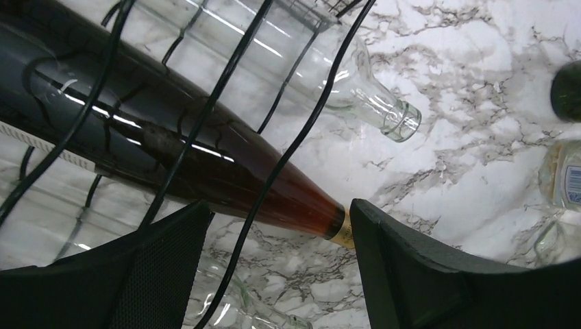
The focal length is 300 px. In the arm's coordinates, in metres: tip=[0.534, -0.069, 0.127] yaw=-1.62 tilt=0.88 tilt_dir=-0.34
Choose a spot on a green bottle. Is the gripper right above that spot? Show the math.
Green bottle: pixel (565, 88)
Going straight down, the gripper lands at: (263, 197)
Error right in the picture: about 0.365 m
Error up in the picture: about 0.100 m
Picture right, in the arm's axes = (cos(yaw), sin(yaw)) = (cos(-1.62), sin(-1.62)) = (-0.049, -0.999)
Picture up, in the arm's axes = (-sin(yaw), cos(yaw)) = (0.999, -0.049)
Move = error right * picture right + error up * picture up = 0.365 * (-0.049, -0.999) + 0.100 * (0.999, -0.049) = (0.082, -0.370) m
Goal = tip + move = (0.534, -0.069) + (0.082, -0.370) = (0.616, -0.439) m
Length of the move = sqrt(0.082^2 + (-0.370)^2) = 0.379 m
Lined up (within 0.02 m)? 0.379 >= 0.02, so no
